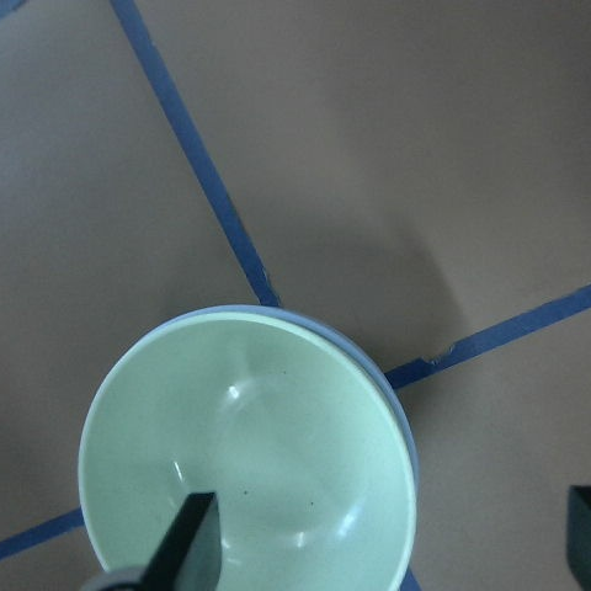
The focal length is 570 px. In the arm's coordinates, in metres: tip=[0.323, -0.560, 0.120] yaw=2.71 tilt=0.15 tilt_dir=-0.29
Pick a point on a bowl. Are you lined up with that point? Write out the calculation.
Bowl: at (241, 405)
Going straight down, the gripper lands at: (399, 449)
Offset right in the image ≈ -0.079 m
Offset up in the image ≈ -0.006 m, after correcting for the viewing angle (in raw pixels, the point is above the landing spot)
Image right, in the arm's axes = (cos(yaw), sin(yaw)) = (cos(2.71), sin(2.71)) = (-0.908, 0.418)
Image up, in the arm's axes = (-sin(yaw), cos(yaw)) = (-0.418, -0.908)
Move = offset right × image right + offset up × image up = -0.079 × (-0.908, 0.418) + (-0.006) × (-0.418, -0.908) = (0.074, -0.028) m
Target = tip + move = (0.323, -0.560) + (0.074, -0.028) = (0.397, -0.588) m
Distance to move = √(0.074² + (-0.028)²) = 0.079 m
Lined up (within 0.02 m)? 0.079 ≥ 0.02, so no
